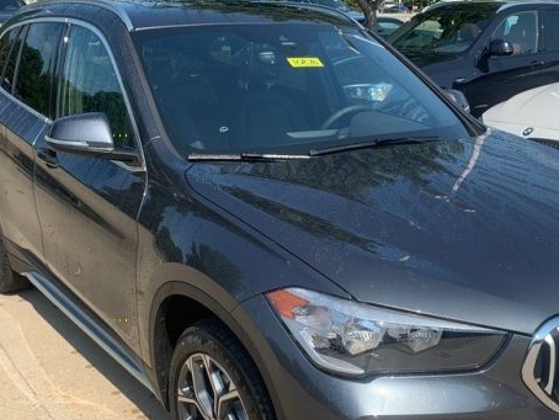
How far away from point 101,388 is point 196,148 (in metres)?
1.47

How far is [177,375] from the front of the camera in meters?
2.85

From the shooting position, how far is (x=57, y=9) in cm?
439

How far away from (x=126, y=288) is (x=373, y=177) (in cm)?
106

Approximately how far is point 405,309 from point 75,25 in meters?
2.51

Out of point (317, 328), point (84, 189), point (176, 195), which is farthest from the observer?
point (84, 189)

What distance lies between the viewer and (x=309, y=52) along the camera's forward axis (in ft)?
12.6

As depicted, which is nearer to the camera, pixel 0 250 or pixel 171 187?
pixel 171 187

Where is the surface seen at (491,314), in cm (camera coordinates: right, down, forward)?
(60, 30, 221)

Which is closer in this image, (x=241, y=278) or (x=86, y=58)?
(x=241, y=278)

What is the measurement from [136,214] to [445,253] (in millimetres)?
1233

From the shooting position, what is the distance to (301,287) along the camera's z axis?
2309 mm

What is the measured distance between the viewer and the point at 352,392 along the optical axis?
85.1 inches

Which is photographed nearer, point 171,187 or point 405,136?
point 171,187

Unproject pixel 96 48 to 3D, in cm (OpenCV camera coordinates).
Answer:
(-81, -71, 370)

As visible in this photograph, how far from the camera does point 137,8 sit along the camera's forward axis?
12.6 feet

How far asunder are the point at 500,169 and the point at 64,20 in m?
2.33

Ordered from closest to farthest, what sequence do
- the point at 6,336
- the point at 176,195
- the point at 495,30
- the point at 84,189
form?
the point at 176,195 → the point at 84,189 → the point at 6,336 → the point at 495,30

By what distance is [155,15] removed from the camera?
3.74 meters

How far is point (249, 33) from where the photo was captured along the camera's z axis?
373 centimetres

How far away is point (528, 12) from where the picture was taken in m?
9.47

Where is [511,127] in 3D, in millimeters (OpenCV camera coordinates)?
(1895, -677, 6425)

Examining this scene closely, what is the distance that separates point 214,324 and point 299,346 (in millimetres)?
470
